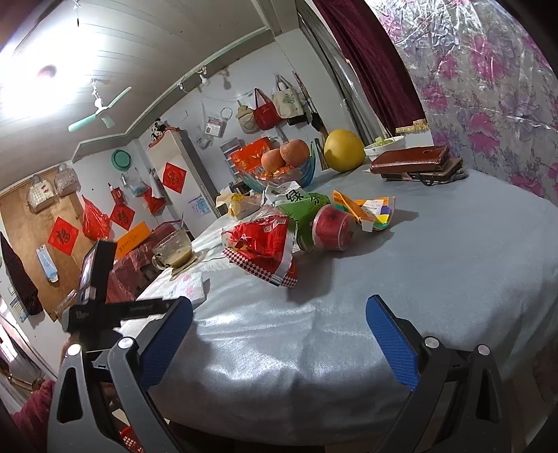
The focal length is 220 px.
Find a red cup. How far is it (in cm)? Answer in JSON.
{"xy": [332, 228], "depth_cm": 22.7}
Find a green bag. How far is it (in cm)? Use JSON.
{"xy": [303, 212], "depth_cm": 25.3}
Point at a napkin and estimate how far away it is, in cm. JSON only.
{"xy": [186, 283], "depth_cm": 37.1}
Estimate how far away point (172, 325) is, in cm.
8.7
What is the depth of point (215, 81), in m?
2.102
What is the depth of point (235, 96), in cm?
217.4
